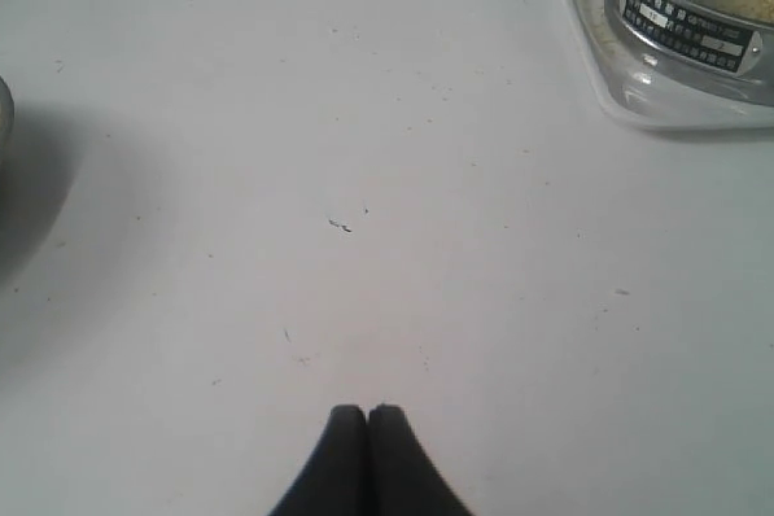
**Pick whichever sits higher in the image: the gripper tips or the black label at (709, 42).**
the black label at (709, 42)

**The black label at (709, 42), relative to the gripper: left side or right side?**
right

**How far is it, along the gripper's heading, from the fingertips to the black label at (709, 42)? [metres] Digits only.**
0.265

